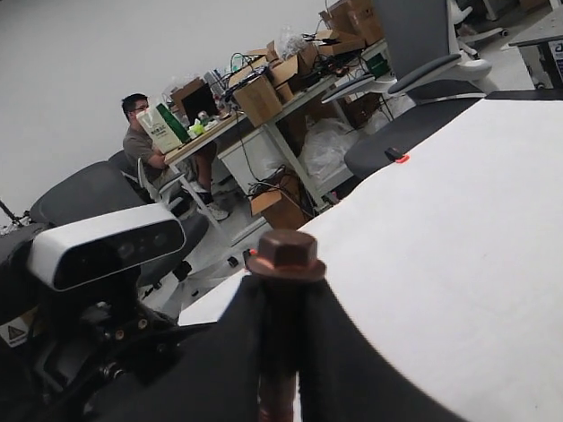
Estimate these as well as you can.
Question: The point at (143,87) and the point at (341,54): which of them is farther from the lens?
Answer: The point at (143,87), I'd say.

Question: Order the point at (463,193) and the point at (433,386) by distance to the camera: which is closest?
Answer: The point at (433,386), it seems.

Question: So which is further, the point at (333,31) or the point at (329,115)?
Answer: Farther: the point at (329,115)

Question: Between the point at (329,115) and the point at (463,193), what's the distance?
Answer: That's roughly 2.11 m.

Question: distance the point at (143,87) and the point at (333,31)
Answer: It's about 1.87 m.

